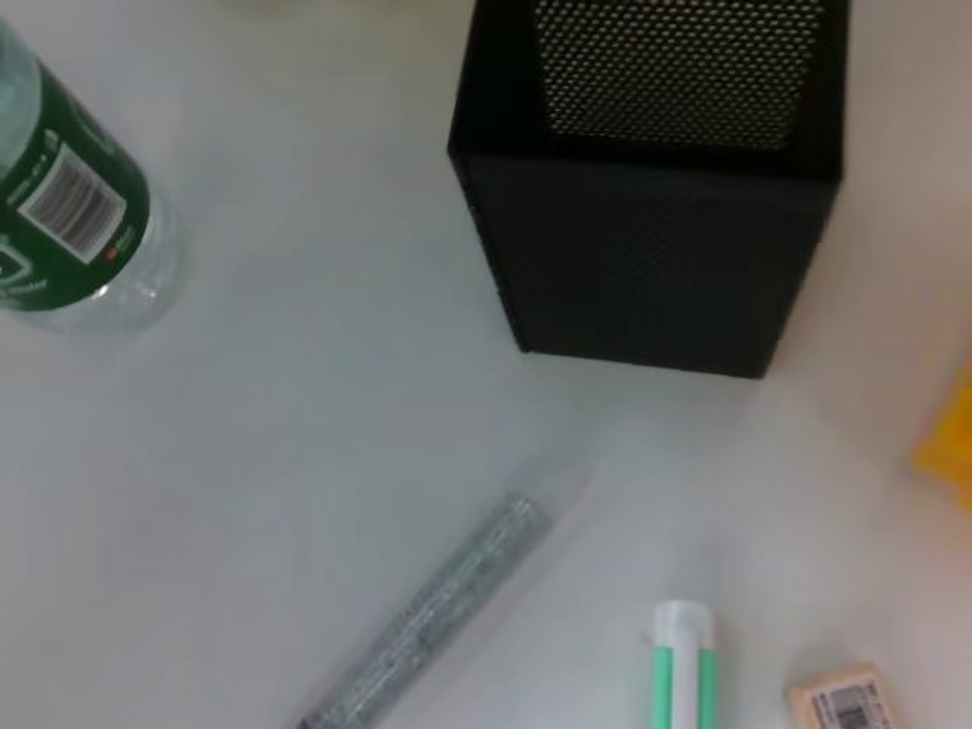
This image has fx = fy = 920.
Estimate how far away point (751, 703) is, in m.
0.231
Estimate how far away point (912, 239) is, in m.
0.267
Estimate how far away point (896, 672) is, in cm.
22.9
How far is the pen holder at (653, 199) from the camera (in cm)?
16.9
